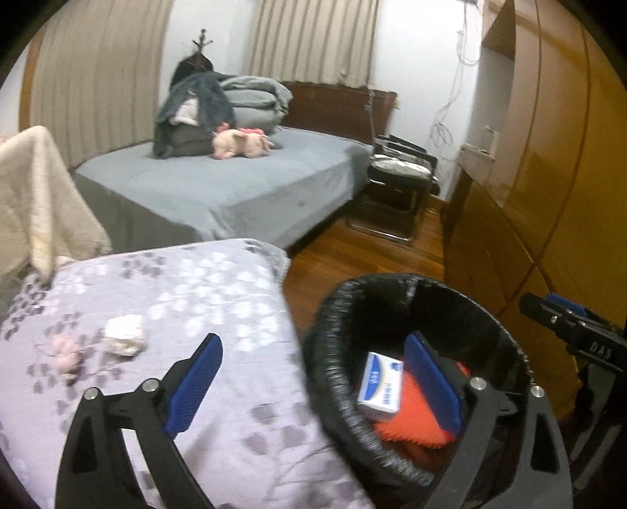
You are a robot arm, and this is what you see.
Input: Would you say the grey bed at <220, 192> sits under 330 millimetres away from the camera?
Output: nope
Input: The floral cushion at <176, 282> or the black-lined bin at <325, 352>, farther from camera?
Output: the floral cushion
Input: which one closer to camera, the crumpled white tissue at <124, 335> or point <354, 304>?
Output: the crumpled white tissue at <124, 335>
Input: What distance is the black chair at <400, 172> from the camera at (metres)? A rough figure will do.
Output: 1.29 metres
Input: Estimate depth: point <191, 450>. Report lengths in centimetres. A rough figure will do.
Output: 15 centimetres
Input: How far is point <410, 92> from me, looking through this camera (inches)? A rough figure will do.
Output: 66 inches
